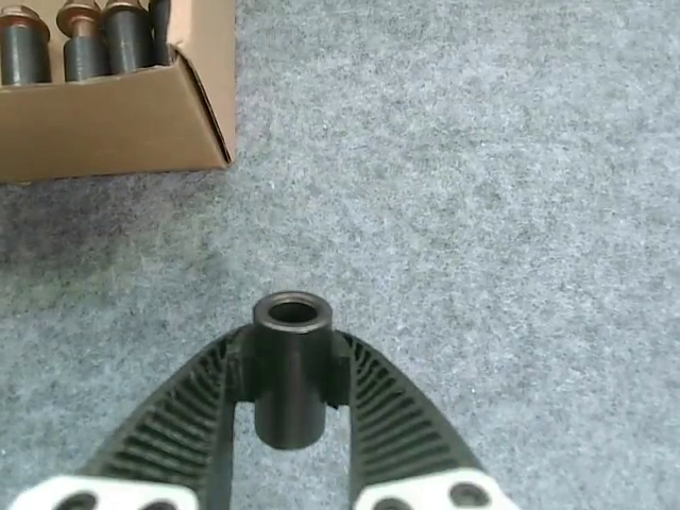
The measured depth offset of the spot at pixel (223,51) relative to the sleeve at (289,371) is 0.07m.
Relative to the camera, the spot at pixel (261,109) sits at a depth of 0.21m.
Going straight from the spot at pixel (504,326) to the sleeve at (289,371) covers 0.10m.
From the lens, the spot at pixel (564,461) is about 0.16m away.
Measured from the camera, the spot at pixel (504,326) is 0.18m away.
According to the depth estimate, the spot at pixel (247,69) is 0.22m from the camera.
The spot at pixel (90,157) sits 0.18m from the camera.
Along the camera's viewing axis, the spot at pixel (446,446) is 0.09m out.
